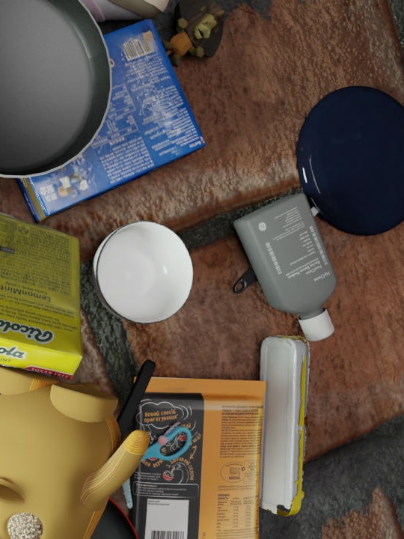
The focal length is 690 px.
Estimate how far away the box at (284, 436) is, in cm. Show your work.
Edges: (284, 336), (284, 515)
True size: about 21.5 cm
Size in the image = 515 - 336 = 179 px
Distance from the camera = focal length * true size / size in the image = 690 * 21.5 / 179 = 82.9 cm
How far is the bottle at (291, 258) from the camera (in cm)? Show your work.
Edges: (305, 195), (305, 338)
True size: about 17.5 cm
Size in the image = 338 - 195 = 143 px
Distance from the camera = focal length * true size / size in the image = 690 * 17.5 / 143 = 84.4 cm
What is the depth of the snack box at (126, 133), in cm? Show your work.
Edges: (17, 183), (190, 106)
True size: about 20.9 cm
Size in the image = sqrt((190 - 17)^2 + (183 - 106)^2) = 189 px
Distance from the camera = focal length * true size / size in the image = 690 * 20.9 / 189 = 76.3 cm
